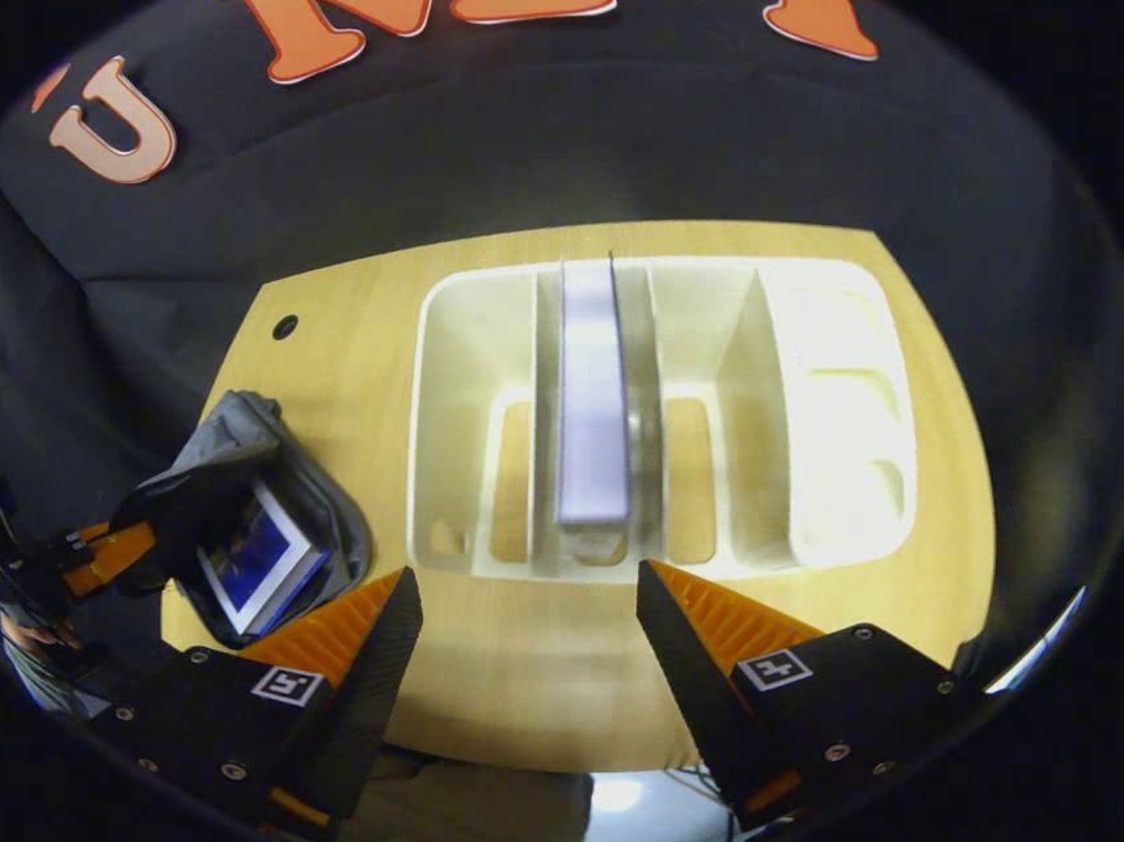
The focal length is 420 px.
Check whether the width of the upright book at <591, 410> is under 5 centimetres. Reply YES or NO.
=> YES
Identify whichever of the blue book at <258, 561> and the bookshelf lies farther from the camera.
=> the blue book
What's the distance from my viewpoint to the upright book at <591, 410>?
=> 17.0 centimetres
Quick check: how far is the bookshelf at <835, 423> from the blue book at <258, 561>?
=> 52.6 centimetres
